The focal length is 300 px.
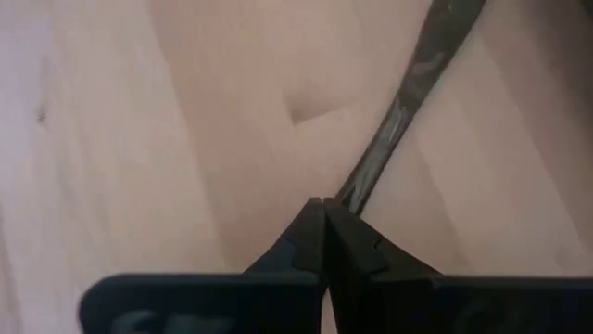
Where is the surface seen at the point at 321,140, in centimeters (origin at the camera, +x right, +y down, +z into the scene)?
(1.1, -1.2, 13.1)

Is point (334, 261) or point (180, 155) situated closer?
point (334, 261)

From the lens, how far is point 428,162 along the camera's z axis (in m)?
0.125

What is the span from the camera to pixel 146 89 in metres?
0.143

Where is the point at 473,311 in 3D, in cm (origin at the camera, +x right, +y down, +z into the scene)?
(2.0, 1.7, 3.4)

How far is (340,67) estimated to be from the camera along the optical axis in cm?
13.7

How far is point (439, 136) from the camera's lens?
0.415 feet

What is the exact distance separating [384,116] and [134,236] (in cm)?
12.1

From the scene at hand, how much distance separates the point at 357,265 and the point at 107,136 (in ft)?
0.431

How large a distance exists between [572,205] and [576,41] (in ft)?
0.236

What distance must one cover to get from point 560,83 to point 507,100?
0.078ft

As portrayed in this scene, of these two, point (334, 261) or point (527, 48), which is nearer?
point (334, 261)

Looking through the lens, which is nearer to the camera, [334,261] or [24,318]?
[334,261]

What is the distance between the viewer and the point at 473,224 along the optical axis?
120 millimetres

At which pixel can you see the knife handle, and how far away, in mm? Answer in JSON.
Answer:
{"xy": [407, 88], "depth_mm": 130}

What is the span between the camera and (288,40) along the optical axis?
5.59 inches

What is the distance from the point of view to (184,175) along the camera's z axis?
135mm

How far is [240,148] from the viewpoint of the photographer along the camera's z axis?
0.442 ft
